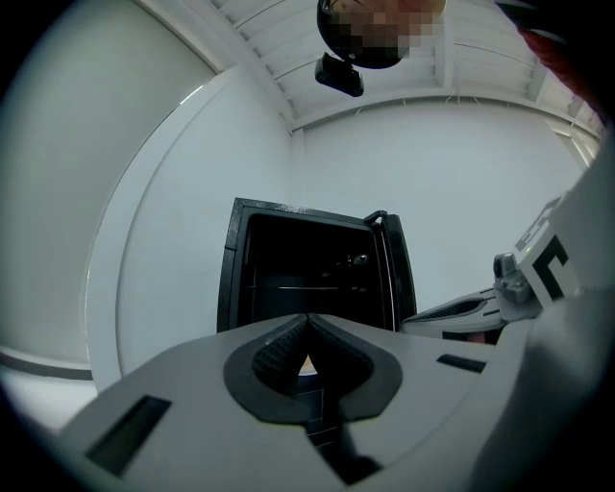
Comparing how far pixel (198, 322) and pixel (391, 314) are from the camera, the nearer is pixel (391, 314).
Pixel (328, 149) is at a depth of 139.4 centimetres.
The range from the camera to pixel (180, 293) is 39.1 centimetres.
Of the pair pixel (258, 170) and pixel (399, 163), the one farther out is pixel (399, 163).
Seen from the camera, pixel (332, 190) lies at a depth of 119.6 centimetres.
